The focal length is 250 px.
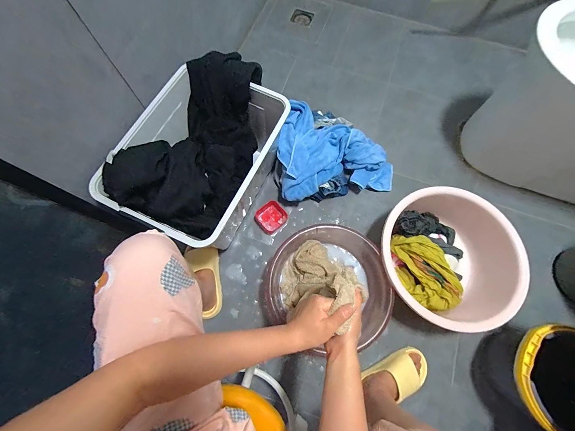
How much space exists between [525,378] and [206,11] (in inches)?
48.51

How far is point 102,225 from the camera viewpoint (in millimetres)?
697

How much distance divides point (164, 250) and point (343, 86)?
37.13 inches

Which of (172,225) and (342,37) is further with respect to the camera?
(342,37)

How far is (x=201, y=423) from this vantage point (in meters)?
0.402

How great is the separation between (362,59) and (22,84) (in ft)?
3.443

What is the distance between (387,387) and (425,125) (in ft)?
2.992

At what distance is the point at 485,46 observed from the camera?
1.043m

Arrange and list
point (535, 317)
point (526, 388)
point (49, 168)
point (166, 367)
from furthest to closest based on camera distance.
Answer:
point (535, 317), point (526, 388), point (49, 168), point (166, 367)

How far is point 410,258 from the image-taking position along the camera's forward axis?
75.6 cm

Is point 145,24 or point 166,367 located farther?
point 145,24

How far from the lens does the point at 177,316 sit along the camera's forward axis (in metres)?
0.364

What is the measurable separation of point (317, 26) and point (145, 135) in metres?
0.888

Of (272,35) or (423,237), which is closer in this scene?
(423,237)

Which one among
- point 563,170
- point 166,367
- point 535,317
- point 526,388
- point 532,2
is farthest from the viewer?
point 532,2

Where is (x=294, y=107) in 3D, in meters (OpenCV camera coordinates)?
(0.026, -0.369, 0.856)

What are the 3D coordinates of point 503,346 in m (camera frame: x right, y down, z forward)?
(0.636, 0.385, 0.739)

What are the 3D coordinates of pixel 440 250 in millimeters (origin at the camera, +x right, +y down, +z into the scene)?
(442, 102, 727)

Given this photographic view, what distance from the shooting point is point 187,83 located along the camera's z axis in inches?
26.90

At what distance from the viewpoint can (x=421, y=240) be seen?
74.4 centimetres

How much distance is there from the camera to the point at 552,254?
0.807 meters

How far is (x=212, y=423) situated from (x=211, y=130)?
2.030ft

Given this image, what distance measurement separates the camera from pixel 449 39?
103.6 centimetres
